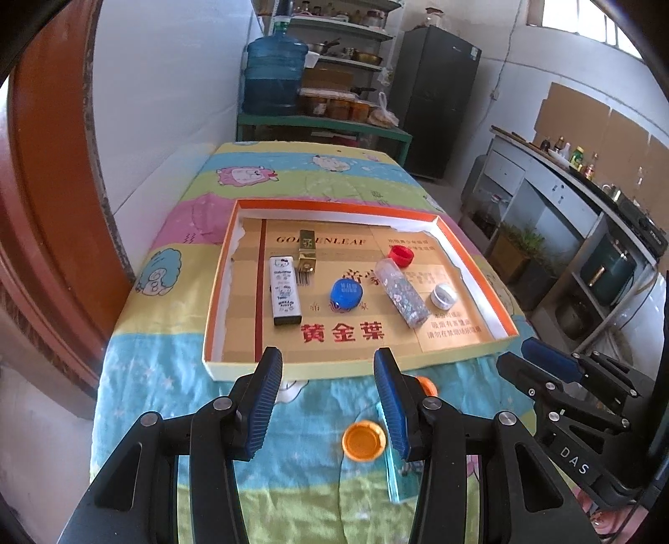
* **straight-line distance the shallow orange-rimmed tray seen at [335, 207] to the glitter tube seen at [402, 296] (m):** 0.159
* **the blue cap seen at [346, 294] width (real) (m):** 0.030
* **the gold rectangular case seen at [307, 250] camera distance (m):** 0.270
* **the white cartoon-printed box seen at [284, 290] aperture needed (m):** 0.025
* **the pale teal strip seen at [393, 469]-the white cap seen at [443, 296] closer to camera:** pale teal strip
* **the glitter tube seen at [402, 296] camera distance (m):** 0.249
